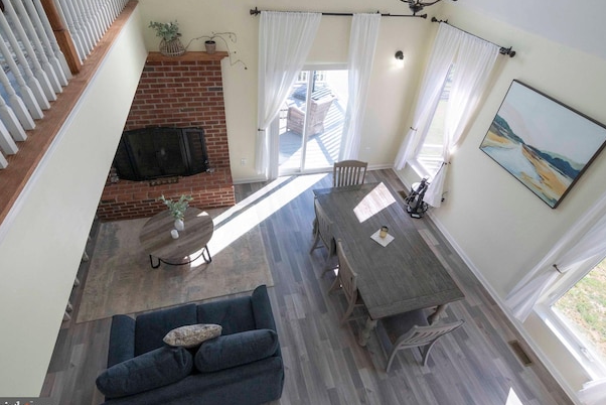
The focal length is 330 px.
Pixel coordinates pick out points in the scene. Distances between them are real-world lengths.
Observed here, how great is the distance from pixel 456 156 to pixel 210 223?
3.39m

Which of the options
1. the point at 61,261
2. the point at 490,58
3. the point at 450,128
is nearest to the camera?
the point at 61,261

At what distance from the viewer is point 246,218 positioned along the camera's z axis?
4886 millimetres

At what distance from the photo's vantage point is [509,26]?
11.6 ft

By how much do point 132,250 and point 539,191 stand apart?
188 inches

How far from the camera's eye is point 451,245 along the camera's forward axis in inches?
187

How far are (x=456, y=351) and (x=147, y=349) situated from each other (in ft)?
10.4

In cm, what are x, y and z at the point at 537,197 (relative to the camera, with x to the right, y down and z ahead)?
(245, -5, 345)

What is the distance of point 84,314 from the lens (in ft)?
11.8

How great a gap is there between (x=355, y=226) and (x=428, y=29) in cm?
307

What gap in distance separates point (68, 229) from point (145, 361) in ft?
4.20

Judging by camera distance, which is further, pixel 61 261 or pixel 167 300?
pixel 167 300

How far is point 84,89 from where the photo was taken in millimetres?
1875

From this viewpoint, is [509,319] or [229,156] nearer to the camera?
[509,319]

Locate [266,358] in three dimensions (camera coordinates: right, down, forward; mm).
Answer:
(-297, 1262, 2687)

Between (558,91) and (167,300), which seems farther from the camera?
(167,300)

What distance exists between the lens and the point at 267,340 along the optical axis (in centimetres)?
259

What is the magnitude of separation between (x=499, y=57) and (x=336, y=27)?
1.99m

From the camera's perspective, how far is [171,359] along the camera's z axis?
2.42 meters

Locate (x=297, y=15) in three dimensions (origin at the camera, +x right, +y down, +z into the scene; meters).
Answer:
(-0.06, -2.27, 4.05)

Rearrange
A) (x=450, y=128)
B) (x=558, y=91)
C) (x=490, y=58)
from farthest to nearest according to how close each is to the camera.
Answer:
(x=450, y=128) > (x=490, y=58) > (x=558, y=91)

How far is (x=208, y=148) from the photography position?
4.92 m

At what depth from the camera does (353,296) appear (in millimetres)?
3244
